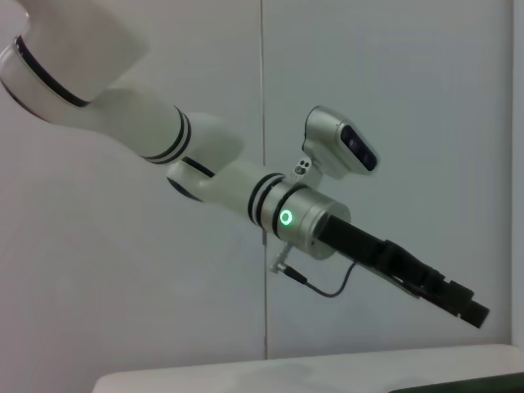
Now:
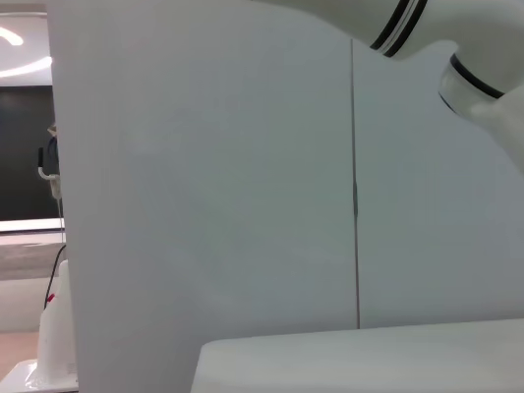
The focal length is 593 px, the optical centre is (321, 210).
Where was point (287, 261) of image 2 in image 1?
[193, 292]
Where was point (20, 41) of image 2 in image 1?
out of view
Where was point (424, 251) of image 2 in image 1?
[332, 282]
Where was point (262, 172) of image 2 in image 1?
[167, 201]
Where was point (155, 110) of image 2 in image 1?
[55, 136]
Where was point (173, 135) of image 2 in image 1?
[73, 161]
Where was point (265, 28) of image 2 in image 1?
[174, 57]
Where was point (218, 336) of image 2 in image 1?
[118, 370]
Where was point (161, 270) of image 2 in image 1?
[57, 302]
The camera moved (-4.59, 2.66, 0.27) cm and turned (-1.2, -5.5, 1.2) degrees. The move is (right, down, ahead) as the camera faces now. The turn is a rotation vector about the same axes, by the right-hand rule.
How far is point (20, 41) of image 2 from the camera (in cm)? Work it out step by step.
In image 1: out of view, so can't triangulate
Estimated depth ≈ 403.9 cm
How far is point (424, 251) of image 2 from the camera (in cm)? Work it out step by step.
In image 1: (332, 282)
Lens distortion: small
With the camera's turn undone = (332, 282) rotated by (1.2, 5.5, -1.2) degrees = (391, 269)
Shift in x = 391 - 424 = -33 px
Pixels from centre = 391 - 321 = 70 px
Depth = (focal length * move right - pixels from centre * move ahead) / shift = (593 * (-4.59) - 70 * 0.27) / (-33) = (-2721.87 - 18.9) / (-33) = -2740.77 / (-33) = 83.1 cm
